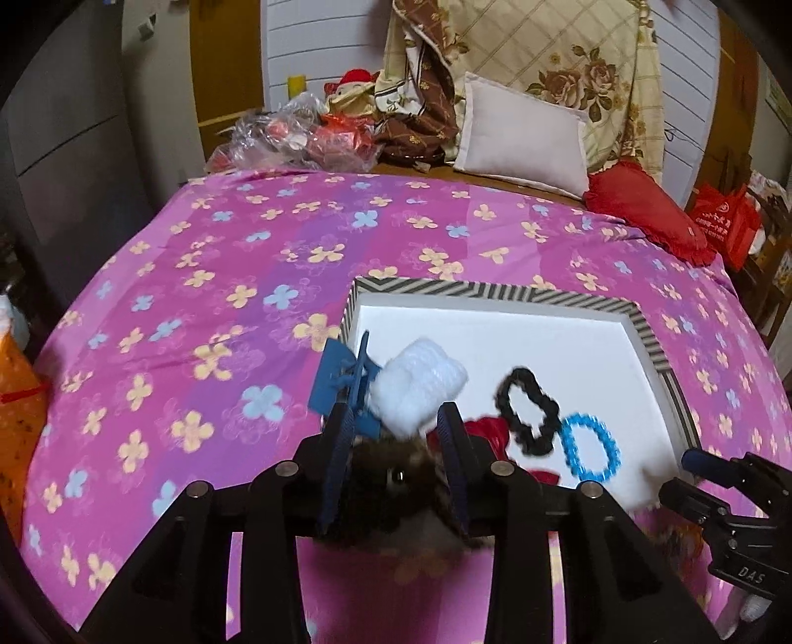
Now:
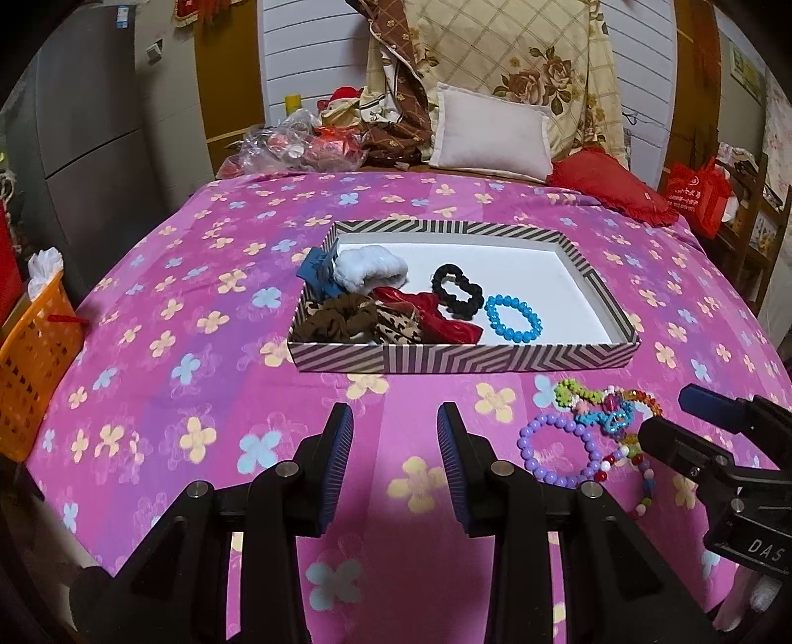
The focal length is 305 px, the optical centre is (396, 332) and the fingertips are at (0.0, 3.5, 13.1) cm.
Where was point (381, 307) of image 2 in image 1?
[439, 464]
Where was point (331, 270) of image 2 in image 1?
[363, 395]
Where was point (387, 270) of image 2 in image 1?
[445, 396]
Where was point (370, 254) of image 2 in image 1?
[420, 368]
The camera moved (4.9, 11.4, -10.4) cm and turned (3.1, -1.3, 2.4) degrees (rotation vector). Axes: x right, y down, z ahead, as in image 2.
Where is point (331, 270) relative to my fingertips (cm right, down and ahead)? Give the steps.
Match in image 1: (363, 395)
Lens distortion: small
Without the rotation = (363, 395) rotated by (-3.1, 1.3, -2.4) degrees = (373, 413)
Shift in y = 413 - 270 = 143 px
Pixels from centre = 413 - 332 = 81 px
Depth = (focal length * move down - pixels from centre * move ahead) / shift = (305 * 11.4 - 81 * (-10.4)) / 143 = (3477 - (-842.4)) / 143 = 4319.4 / 143 = 30.2 cm
Right of the camera ~ -6.6 cm
Down from the camera ~ -6.4 cm
From the fingertips = (right, down, depth) - fingertips = (-6.6, -6.4, 30.2) - (0.0, 3.5, 13.1) = (-6.6, -9.9, 17.1) cm
Between the fingers? no
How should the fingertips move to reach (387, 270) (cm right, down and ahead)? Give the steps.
Match in image 1: (445, 396)
Lens distortion: small
Without the rotation = (445, 396) rotated by (-3.1, 1.3, -2.4) degrees = (456, 411)
Shift in y = 411 - 270 = 141 px
Pixels from centre = 411 - 332 = 79 px
Depth = (focal length * move down - pixels from centre * move ahead) / shift = (305 * 11.4 - 79 * (-10.4)) / 141 = (3477 - (-821.6)) / 141 = 4298.6 / 141 = 30.5 cm
Right of the camera = (x - centre x) * depth / focal length = (387 - 396) * 30.5 / 305 = -0.9 cm
Down from the camera = (y - centre y) * depth / focal length = (270 - 332) * 30.5 / 305 = -6.2 cm
From the fingertips = (right, down, depth) - fingertips = (-0.9, -6.2, 30.5) - (0.0, 3.5, 13.1) = (-0.9, -9.7, 17.4) cm
Between the fingers? no
